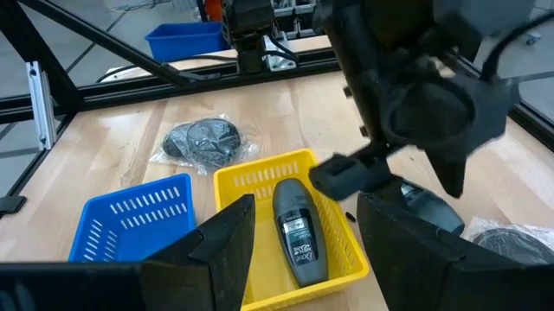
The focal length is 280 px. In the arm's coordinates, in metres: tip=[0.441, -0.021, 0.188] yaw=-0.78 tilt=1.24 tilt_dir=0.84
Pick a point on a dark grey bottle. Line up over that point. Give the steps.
Dark grey bottle: at (295, 232)
Going straight down, the gripper lands: below the image
Error right in the image ≈ -0.013 m
Error up in the image ≈ 0.088 m
Image right, in the arm's axes = (cos(yaw), sin(yaw)) = (cos(-0.78), sin(-0.78)) = (0.711, -0.703)
Image up, in the arm's axes = (-sin(yaw), cos(yaw)) = (0.703, 0.711)
Move = error right × image right + error up × image up = -0.013 × (0.711, -0.703) + 0.088 × (0.703, 0.711) = (0.053, 0.072) m
Target = tip + move = (0.441, -0.021) + (0.053, 0.072) = (0.494, 0.051) m
Distance to move = √(0.053² + 0.072²) = 0.089 m
Lined up before moving (within 0.02 m)? 0.089 ≥ 0.02, so no
